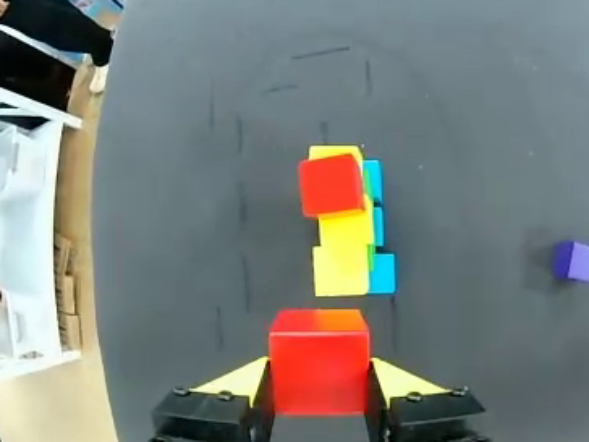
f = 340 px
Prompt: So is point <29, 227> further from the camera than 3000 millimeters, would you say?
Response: No.

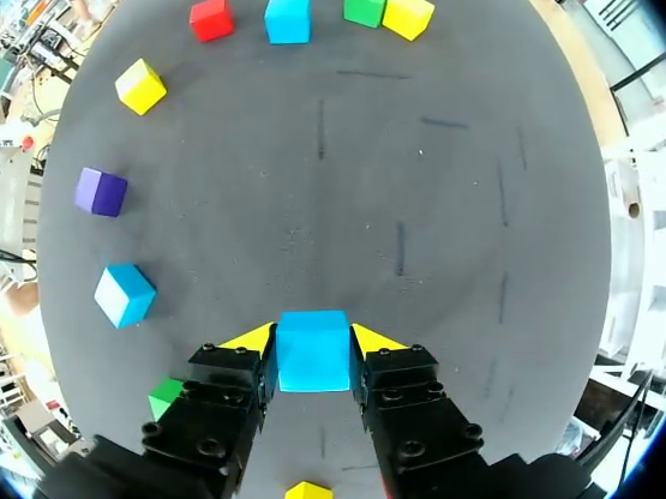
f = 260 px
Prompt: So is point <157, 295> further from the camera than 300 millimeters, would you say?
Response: No.

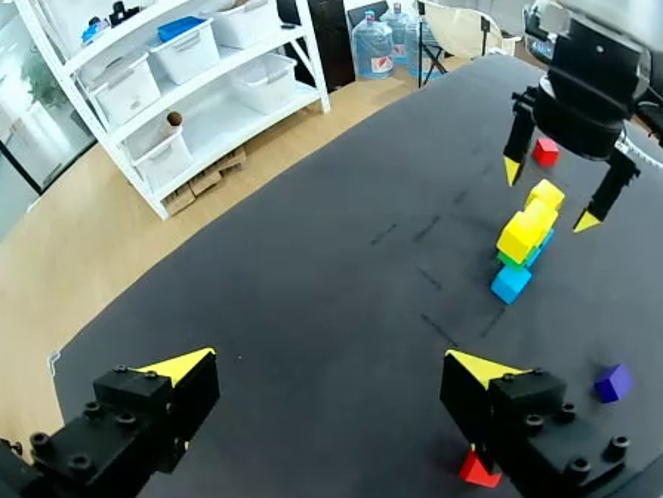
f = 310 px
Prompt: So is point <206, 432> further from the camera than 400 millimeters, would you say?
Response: No.

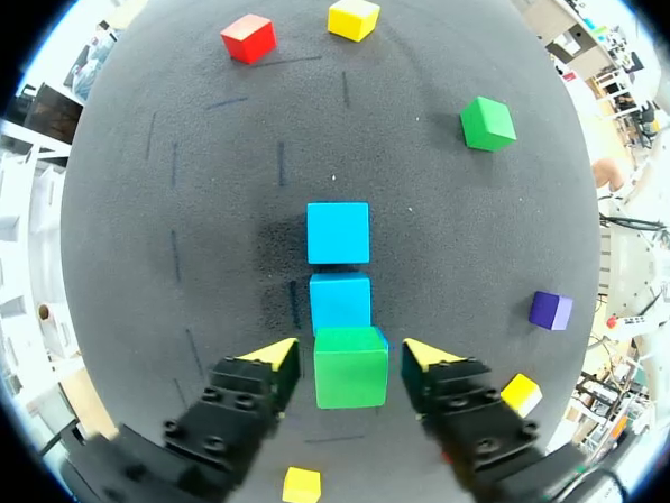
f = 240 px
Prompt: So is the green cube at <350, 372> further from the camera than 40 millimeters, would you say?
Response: Yes.

